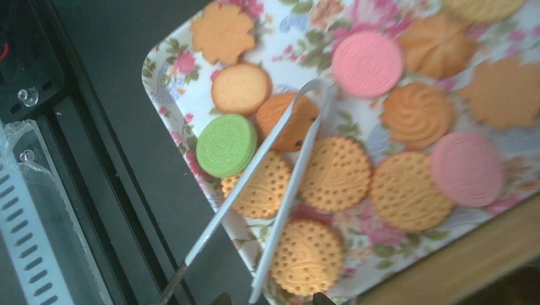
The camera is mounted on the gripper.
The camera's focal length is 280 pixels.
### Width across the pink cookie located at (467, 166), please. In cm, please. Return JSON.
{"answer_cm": 4.1}

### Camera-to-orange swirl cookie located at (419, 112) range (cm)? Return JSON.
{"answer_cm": 16.1}

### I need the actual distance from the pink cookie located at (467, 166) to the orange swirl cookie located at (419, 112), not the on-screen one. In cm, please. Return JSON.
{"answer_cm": 4.1}

